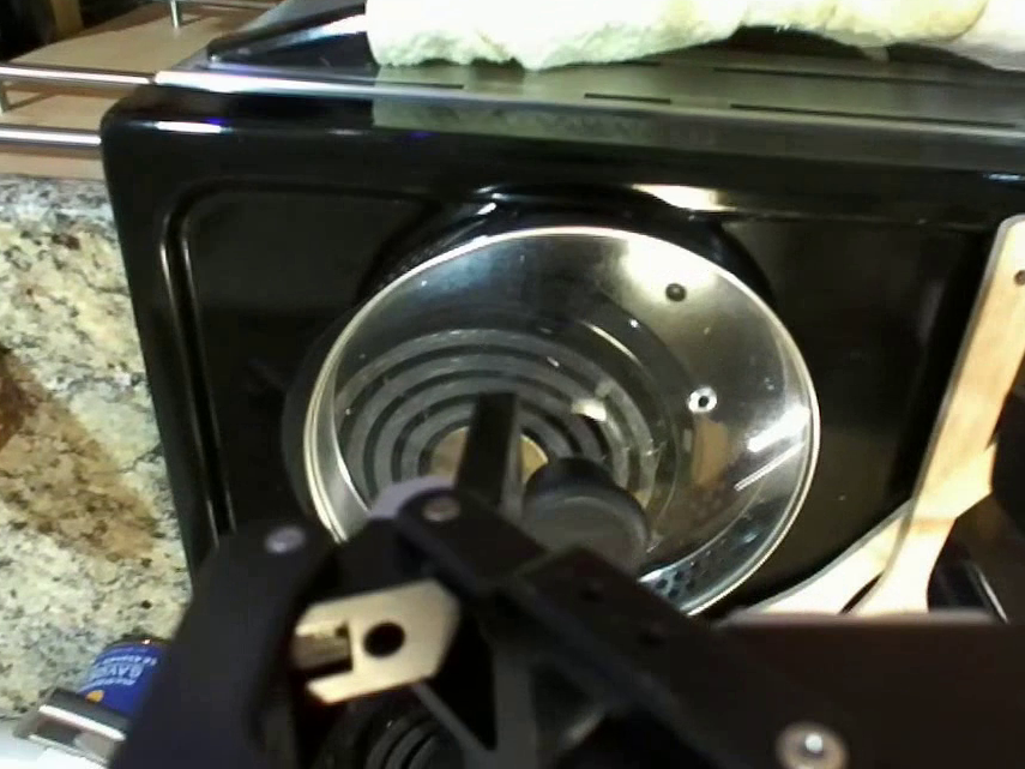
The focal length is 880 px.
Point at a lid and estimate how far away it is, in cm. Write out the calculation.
Pixel: (579, 317)
Edge pixels: (331, 350), (815, 455)
Size in pixels = sqrt((815 - 331)^2 + (455 - 350)^2) = 495 px
Actual size: about 19.9 cm
Depth = focal length * actual size / size in pixels = 880 * 19.9 / 495 = 35.4 cm
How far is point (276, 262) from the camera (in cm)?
34.6
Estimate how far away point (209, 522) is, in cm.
40.6
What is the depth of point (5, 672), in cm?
53.9
